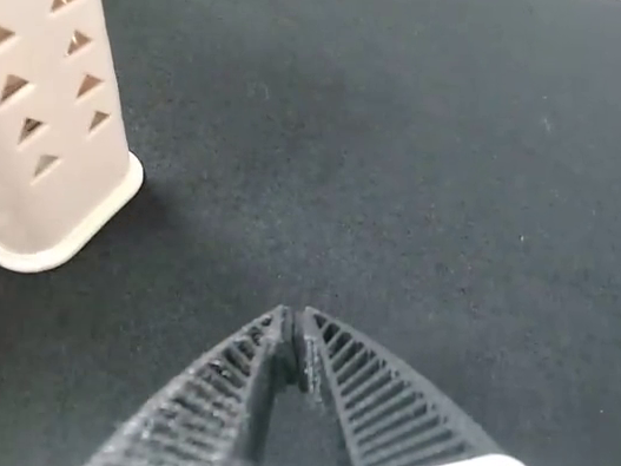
The spot at pixel (331, 395) lies at roughly 10.5 cm from the camera.
The depth offset of the spot at pixel (507, 85) relative to the spot at pixel (269, 459) is 12.3 cm.
Looking at the spot at pixel (343, 446) and the spot at pixel (213, 139), what sits nearer the lens is the spot at pixel (343, 446).
Along the camera's viewing axis, the spot at pixel (151, 296) is 20.5 cm out.
Between the spot at pixel (507, 85) and the spot at pixel (213, 139), the distance is 16.6 cm.
The camera is separated from the spot at pixel (129, 371) by 18.8 cm.
